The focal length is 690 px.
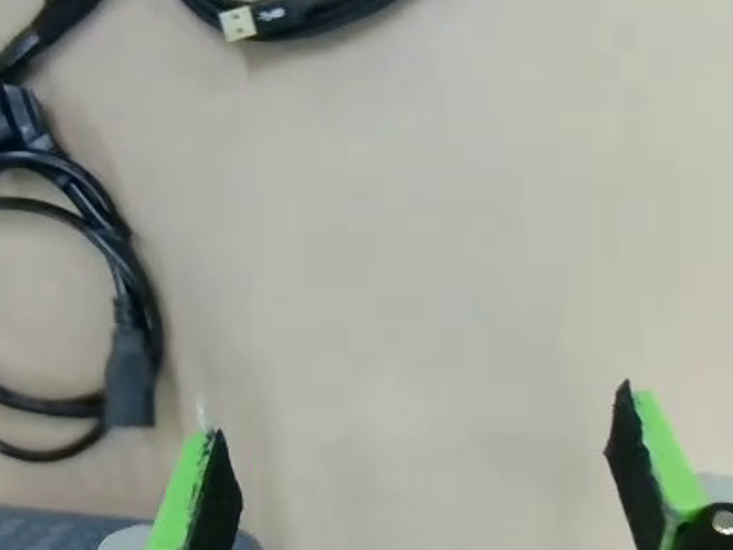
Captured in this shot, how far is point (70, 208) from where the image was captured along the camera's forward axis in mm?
313

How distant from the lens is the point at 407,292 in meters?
0.305

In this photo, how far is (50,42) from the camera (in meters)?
0.294

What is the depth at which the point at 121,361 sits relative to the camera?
11.37 inches

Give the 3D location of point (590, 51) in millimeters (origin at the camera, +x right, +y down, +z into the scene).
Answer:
(99, -97, 279)

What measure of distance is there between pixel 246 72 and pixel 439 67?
0.281 ft

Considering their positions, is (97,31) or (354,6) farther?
(97,31)

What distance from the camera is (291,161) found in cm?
30.0

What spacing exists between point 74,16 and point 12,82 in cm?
5.2

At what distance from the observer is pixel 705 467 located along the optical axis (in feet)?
0.997

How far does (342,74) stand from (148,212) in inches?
4.37

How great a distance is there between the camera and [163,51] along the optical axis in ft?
0.977

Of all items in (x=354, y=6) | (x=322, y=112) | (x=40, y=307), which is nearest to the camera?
(x=354, y=6)

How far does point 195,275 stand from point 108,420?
0.258 feet

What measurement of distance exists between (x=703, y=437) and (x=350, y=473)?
0.174 metres

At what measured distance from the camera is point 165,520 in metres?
0.111

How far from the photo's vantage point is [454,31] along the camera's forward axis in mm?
284

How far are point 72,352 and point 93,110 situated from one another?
0.403ft

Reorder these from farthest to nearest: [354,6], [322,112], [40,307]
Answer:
[40,307], [322,112], [354,6]

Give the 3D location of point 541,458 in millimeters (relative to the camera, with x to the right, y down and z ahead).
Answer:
(84, 86, 311)

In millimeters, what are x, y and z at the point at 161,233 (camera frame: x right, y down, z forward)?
(-96, -20, 312)

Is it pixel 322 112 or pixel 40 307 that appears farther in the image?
pixel 40 307

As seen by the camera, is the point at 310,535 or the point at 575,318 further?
the point at 310,535
